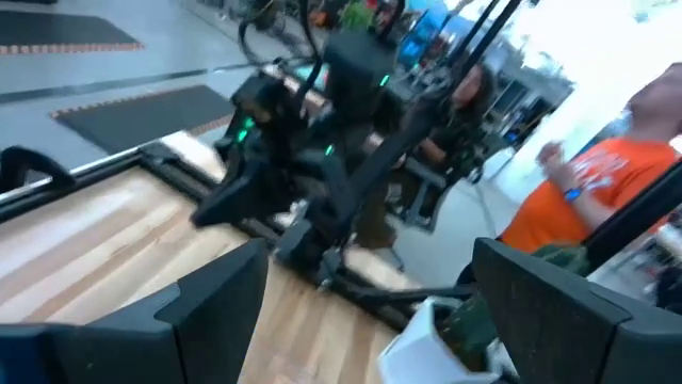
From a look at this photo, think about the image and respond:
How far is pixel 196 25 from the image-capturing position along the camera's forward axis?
4288 millimetres

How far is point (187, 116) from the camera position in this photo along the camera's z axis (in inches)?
100.55

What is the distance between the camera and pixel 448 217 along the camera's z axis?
355.3cm

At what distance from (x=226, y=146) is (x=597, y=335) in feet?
1.14

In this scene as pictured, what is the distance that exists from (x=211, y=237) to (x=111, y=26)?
135.14 inches

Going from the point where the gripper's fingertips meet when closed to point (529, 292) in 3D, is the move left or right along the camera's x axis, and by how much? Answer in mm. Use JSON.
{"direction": "right", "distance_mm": 33}

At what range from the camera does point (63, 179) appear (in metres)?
0.50

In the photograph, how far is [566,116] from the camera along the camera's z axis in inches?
166.45

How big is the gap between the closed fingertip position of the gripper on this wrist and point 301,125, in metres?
0.22

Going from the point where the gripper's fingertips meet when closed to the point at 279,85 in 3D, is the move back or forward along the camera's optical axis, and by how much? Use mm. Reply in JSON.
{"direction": "forward", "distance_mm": 178}

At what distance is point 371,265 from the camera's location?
30.58 inches

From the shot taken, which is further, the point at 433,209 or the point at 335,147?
the point at 433,209

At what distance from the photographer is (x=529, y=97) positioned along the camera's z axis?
14.251 ft

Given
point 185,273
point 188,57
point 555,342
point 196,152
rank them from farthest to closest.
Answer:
point 188,57 → point 196,152 → point 185,273 → point 555,342

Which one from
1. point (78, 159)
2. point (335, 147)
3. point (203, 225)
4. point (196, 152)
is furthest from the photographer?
point (78, 159)

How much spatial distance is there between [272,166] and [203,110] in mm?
2758

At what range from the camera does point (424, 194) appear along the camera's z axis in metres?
1.96

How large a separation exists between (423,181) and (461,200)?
247.1cm

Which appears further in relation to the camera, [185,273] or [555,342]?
[185,273]

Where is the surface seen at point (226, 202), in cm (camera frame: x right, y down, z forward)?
(-9.7, 0.6, 28.5)

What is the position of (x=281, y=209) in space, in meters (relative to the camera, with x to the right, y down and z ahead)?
(-0.056, 0.013, 0.317)

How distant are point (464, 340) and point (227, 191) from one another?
40.6 cm

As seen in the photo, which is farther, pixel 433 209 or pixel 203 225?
pixel 433 209

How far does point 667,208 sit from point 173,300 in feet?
2.10

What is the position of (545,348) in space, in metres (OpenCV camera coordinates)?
(0.044, 0.034, 0.075)

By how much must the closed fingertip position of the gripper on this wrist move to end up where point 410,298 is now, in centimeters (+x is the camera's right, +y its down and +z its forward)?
(11.3, 16.8, 51.7)

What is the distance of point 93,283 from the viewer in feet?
1.45
